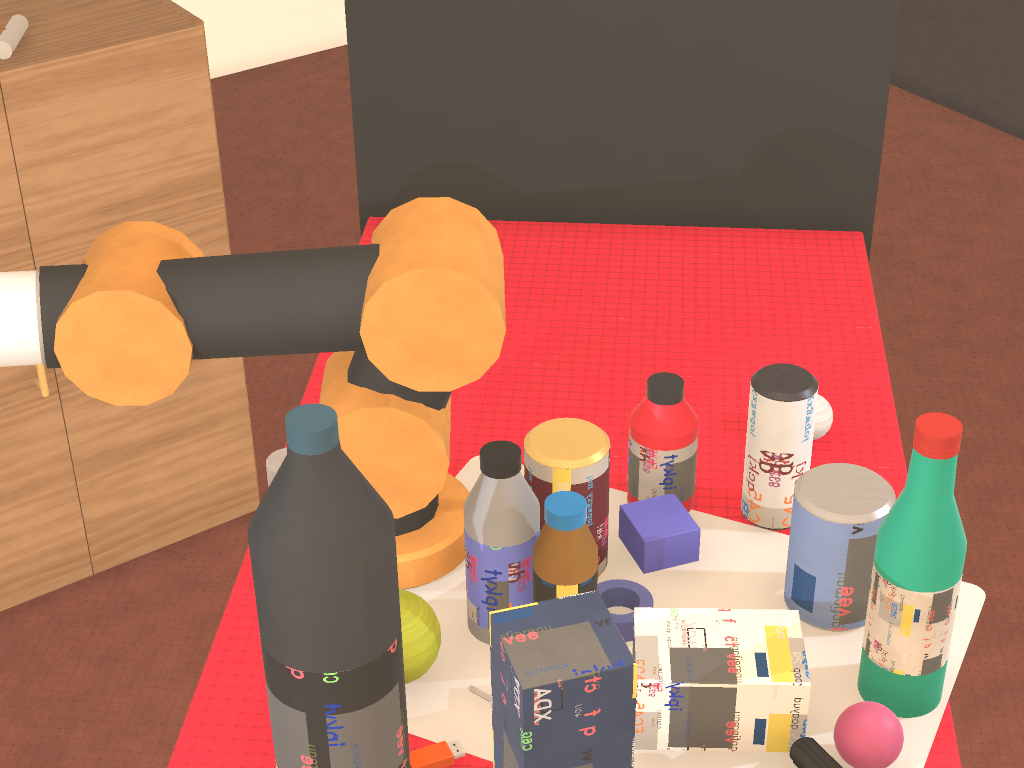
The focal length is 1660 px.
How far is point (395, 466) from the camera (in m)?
1.251
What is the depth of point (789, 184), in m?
1.789
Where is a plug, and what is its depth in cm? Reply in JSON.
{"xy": [436, 755], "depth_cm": 114.3}
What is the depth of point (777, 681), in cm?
112.0
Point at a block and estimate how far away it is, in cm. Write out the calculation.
Position in the image: (659, 533)
Edges: (622, 541), (696, 524)
Span in the image = √((696 - 622)² + (541 - 524)²) = 76 px
Real span ≈ 6.3 cm
Distance = focal length × real span / span in the image = 1660 × 6.3 / 76 = 137.6 cm
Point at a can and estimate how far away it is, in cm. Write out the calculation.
Position in the image: (834, 544)
Edges: (812, 625), (851, 464)
Span in the image = √((851 - 812)² + (625 - 464)²) = 166 px
Real span ≈ 12.5 cm
Distance = focal length × real span / span in the image = 1660 × 12.5 / 166 = 125.0 cm
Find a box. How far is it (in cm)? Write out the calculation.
Position in the image: (719, 679)
Edges: (720, 750), (722, 609)
Span in the image = √((722 - 720)² + (750 - 609)²) = 141 px
Real span ≈ 9.8 cm
Distance = focal length × real span / span in the image = 1660 × 9.8 / 141 = 115.4 cm
